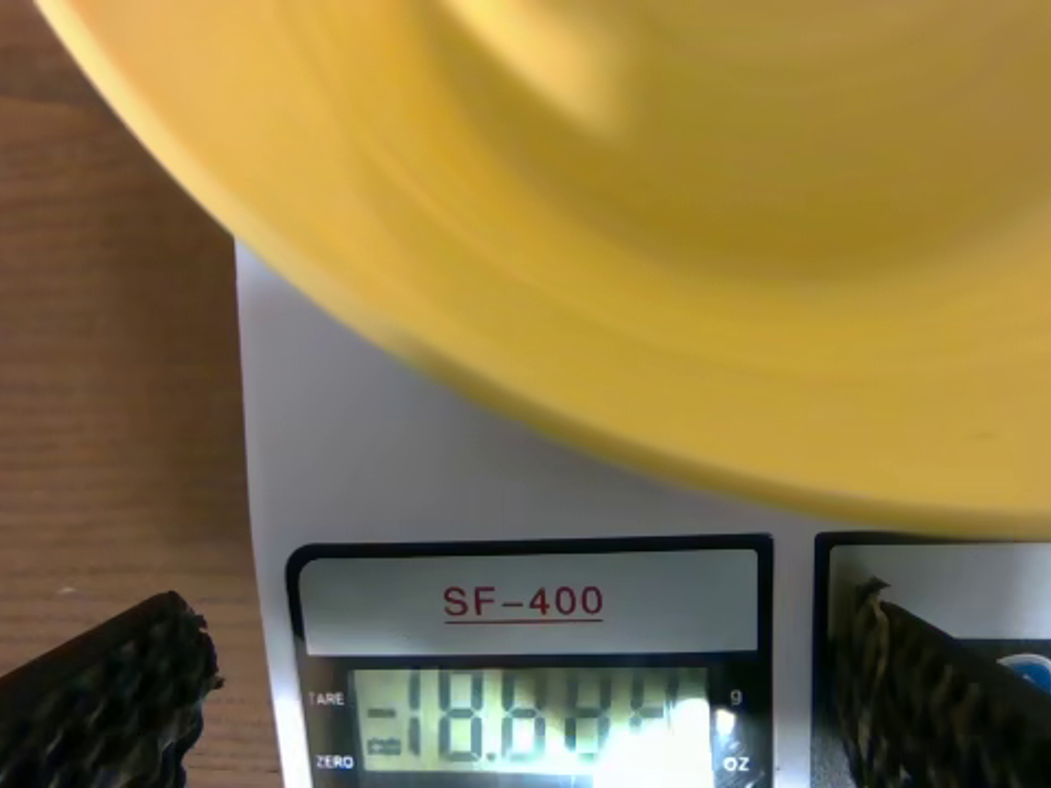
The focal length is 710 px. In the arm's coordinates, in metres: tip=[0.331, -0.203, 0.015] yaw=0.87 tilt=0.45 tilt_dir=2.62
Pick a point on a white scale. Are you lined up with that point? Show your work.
White scale: at (478, 473)
Going straight down, the gripper lands at: (525, 634)
Gap right in the image ≈ -0.006 m
Gap up in the image ≈ 0.022 m
Image right, in the arm's axes = (cos(yaw), sin(yaw)) = (cos(0.87), sin(0.87)) = (0.645, 0.764)
Image up, in the arm's axes = (-sin(yaw), cos(yaw)) = (-0.764, 0.645)
Move = gap right * image right + gap up * image up = -0.006 * (0.645, 0.764) + 0.022 * (-0.764, 0.645) = (-0.021, 0.010) m
New position = tip + move = (0.331, -0.203) + (-0.021, 0.010) = (0.310, -0.193) m
Distance to move = sqrt((-0.021)^2 + 0.010^2) = 0.023 m
Lined up (within 0.02 m)? 0.023 >= 0.02, so no
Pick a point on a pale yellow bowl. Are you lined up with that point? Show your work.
Pale yellow bowl: at (701, 219)
Going straight down, the gripper lands at: (525, 634)
Gap right in the image ≈ 0.021 m
Gap up in the image ≈ 0.053 m
Image right, in the arm's axes = (cos(yaw), sin(yaw)) = (cos(0.87), sin(0.87)) = (0.645, 0.764)
Image up, in the arm's axes = (-sin(yaw), cos(yaw)) = (-0.764, 0.645)
Move = gap right * image right + gap up * image up = 0.021 * (0.645, 0.764) + 0.053 * (-0.764, 0.645) = (-0.027, 0.050) m
New position = tip + move = (0.331, -0.203) + (-0.027, 0.050) = (0.304, -0.153) m
Distance to move = sqrt((-0.027)^2 + 0.050^2) = 0.057 m
Lined up (within 0.02 m)? 0.057 >= 0.02, so no
